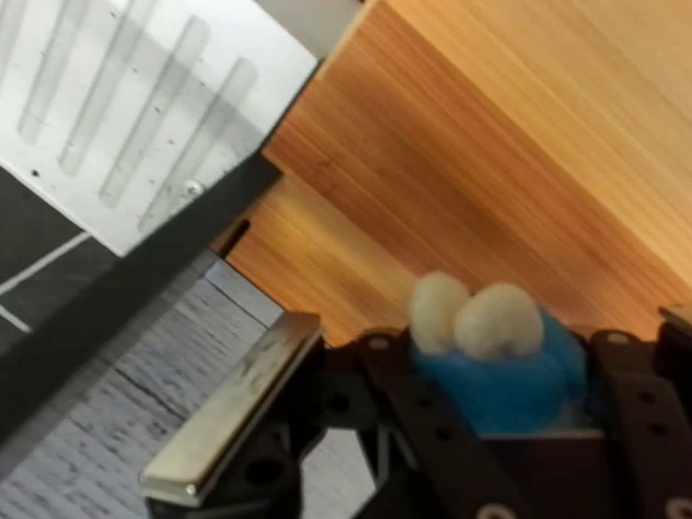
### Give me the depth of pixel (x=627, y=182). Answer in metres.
0.152

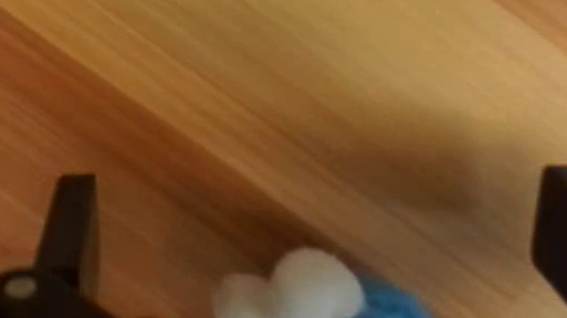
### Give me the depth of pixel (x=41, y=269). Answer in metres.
0.120

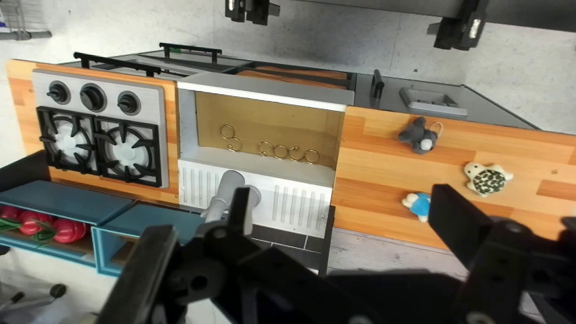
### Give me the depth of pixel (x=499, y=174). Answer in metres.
0.541

